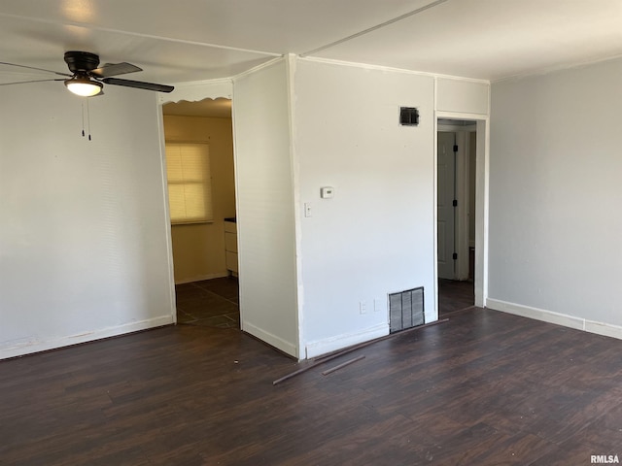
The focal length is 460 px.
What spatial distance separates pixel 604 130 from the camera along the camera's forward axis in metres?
3.91

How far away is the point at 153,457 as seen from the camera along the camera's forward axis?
97.3 inches

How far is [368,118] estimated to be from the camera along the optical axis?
395 centimetres

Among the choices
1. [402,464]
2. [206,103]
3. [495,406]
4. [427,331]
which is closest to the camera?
[402,464]

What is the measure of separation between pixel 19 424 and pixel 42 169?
214 cm

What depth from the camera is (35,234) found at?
3.98 metres

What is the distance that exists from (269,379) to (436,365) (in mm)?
1283

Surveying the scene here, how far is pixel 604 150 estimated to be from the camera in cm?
392

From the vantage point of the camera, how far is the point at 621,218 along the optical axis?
12.6ft

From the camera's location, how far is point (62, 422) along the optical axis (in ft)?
9.39

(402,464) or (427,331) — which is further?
(427,331)

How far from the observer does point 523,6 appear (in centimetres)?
254

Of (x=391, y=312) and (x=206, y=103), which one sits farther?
(x=206, y=103)

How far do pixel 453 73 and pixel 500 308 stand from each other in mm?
2461

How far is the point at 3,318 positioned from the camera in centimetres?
388

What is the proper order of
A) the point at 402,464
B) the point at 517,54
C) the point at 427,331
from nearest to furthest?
the point at 402,464
the point at 517,54
the point at 427,331

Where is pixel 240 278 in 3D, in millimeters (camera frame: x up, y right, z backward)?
(-438, -683, -4461)

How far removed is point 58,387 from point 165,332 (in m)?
1.24

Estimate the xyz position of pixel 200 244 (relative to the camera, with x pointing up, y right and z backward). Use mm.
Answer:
(-162, -1600, -6680)

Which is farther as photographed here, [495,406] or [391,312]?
[391,312]

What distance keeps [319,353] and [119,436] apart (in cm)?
165

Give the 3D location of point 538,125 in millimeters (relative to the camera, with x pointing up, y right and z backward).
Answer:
(1019, 2163, -4371)

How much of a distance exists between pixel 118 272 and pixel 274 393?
7.09 feet
